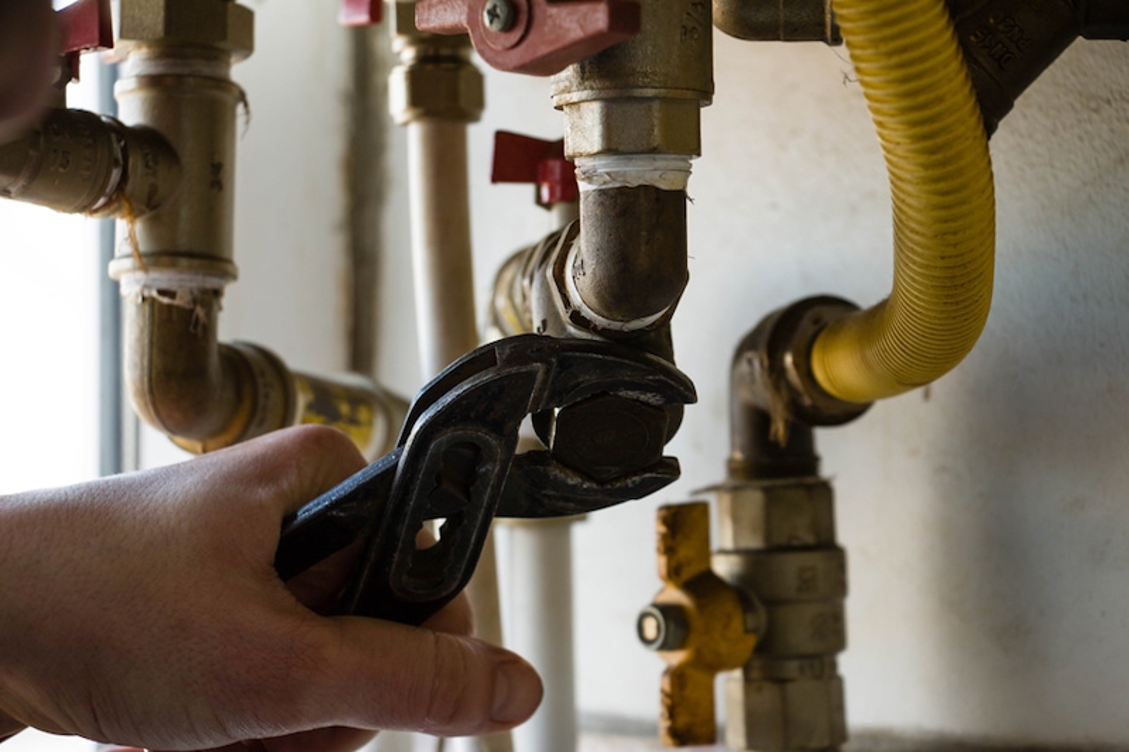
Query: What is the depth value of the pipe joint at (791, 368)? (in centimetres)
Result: 62.9
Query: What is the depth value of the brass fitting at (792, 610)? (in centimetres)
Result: 64.0
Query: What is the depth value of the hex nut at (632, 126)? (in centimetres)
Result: 49.3
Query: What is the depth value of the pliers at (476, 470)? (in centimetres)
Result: 49.6
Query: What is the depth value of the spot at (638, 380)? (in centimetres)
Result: 49.1
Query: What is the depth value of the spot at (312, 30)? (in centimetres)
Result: 84.5
